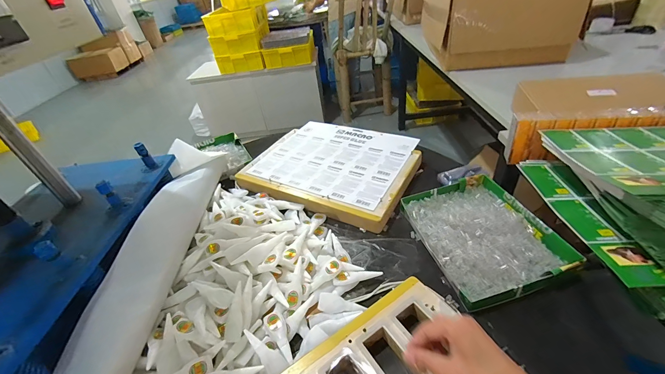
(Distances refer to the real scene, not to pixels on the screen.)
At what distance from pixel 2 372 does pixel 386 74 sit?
2.595 m

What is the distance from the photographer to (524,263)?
0.501m

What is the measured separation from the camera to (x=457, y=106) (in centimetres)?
228.4

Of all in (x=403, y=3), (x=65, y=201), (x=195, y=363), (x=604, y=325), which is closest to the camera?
(x=195, y=363)

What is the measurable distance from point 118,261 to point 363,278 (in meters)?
0.403

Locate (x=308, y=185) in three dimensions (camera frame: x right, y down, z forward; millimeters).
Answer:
(-57, -4, 693)

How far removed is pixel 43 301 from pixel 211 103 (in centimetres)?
234.2

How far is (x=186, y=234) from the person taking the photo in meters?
0.583

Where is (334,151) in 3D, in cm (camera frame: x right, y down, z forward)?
(0.5, -9.8, 80.0)

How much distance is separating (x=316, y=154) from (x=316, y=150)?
0.018 metres

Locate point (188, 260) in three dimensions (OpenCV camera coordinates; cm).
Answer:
(-27.0, 13.9, 54.7)

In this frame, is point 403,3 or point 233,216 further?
point 403,3

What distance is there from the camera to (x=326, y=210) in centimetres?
64.8

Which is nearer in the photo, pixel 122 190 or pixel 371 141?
pixel 122 190

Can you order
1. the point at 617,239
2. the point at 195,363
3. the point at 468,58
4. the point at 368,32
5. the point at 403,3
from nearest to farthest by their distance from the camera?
the point at 195,363 → the point at 617,239 → the point at 468,58 → the point at 403,3 → the point at 368,32

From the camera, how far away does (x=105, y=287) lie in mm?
446

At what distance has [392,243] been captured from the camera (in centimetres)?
58.1

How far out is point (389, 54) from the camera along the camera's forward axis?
242.9 centimetres

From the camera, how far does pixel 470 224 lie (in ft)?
1.840

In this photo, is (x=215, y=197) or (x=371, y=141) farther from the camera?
(x=371, y=141)

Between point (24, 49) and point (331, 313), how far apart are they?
521mm

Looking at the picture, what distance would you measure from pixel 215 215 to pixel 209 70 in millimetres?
2103

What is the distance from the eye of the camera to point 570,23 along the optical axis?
1137 mm
